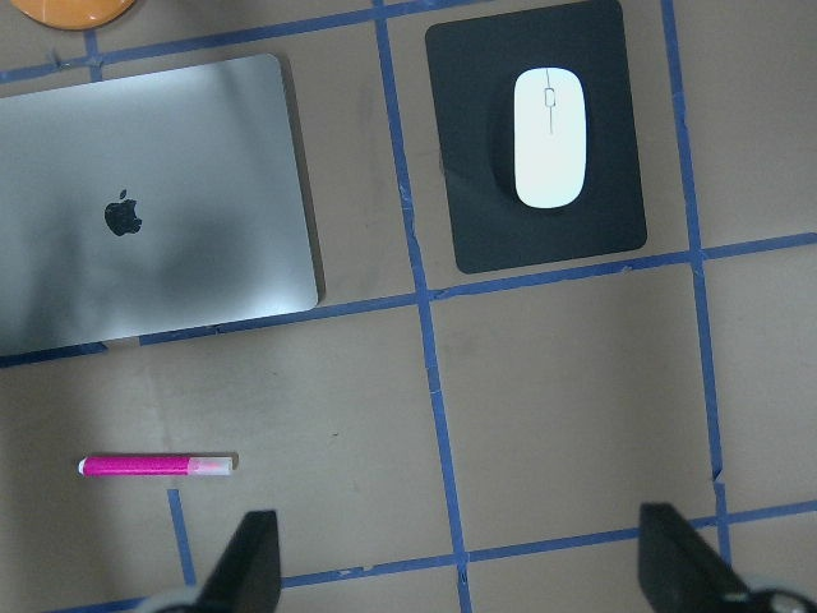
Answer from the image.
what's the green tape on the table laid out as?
the tape is actually blue, and it's laid out as a grid.
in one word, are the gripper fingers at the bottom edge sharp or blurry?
blurry
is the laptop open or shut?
the laptop is shut.
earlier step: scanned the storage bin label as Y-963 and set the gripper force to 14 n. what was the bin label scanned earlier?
it was Y-963
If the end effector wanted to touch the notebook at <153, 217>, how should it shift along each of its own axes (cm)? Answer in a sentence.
The end effector reaches the notebook at <153, 217> with its fingertips after moving 22.9 centimetres to the left, 9.8 centimetres up and 34.3 centimetres forward.
